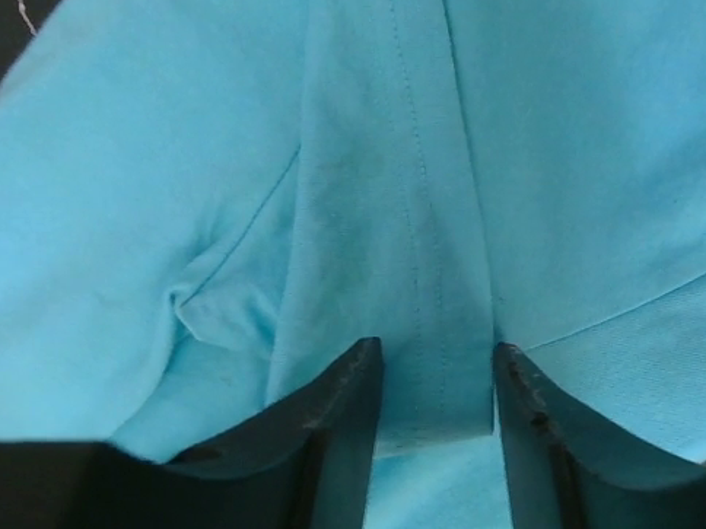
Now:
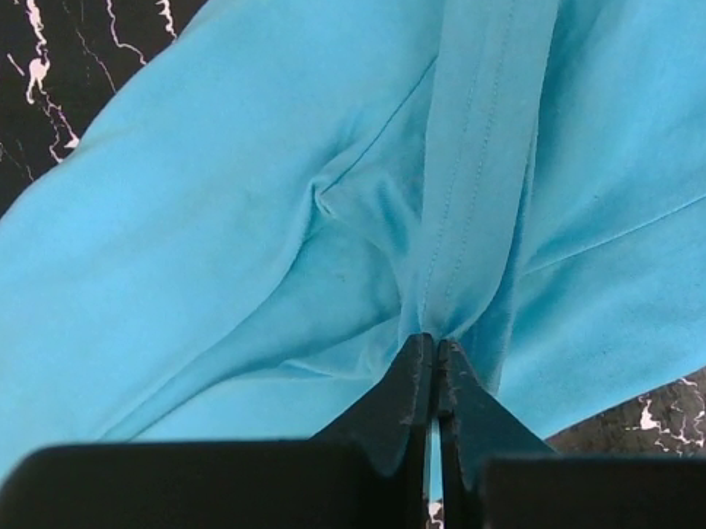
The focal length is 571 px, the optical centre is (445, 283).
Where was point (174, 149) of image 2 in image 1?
[9, 237]
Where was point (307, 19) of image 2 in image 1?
[142, 89]
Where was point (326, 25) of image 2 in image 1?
[167, 96]
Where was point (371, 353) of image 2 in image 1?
hidden
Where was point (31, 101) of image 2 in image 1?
out of view
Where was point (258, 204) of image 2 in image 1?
[118, 304]
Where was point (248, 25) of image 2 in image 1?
[72, 94]
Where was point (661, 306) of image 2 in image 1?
hidden
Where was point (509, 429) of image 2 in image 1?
on the gripper
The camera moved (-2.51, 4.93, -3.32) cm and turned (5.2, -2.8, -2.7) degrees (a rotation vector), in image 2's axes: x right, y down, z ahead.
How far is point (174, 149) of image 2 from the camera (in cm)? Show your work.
Match in image 1: (9, 237)
Lens distortion: small
Corrected for the turn = (9, 237) rotated by (-5.2, 2.8, 2.7) degrees = (55, 271)
Shift in y = 271 - 149 = 122 px
Pixels from centre = 271 - 283 = -12 px
Depth = (focal length · move down - pixels from centre · move ahead) / shift = (571 · 4.93 - (-12) · (-3.32)) / 122 = (2815.03 - 39.84) / 122 = 2775.19 / 122 = 22.7 cm
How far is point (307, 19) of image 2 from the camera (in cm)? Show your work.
Match in image 1: (142, 89)
Lens distortion: small
Corrected for the turn = (142, 89) rotated by (-5.2, 2.8, 2.7) degrees = (192, 136)
Shift in y = 136 - 19 = 117 px
Pixels from centre = 136 - 283 = -147 px
Depth = (focal length · move down - pixels from centre · move ahead) / shift = (571 · 4.93 - (-147) · (-3.32)) / 117 = (2815.03 - 488.04) / 117 = 2326.99 / 117 = 19.9 cm
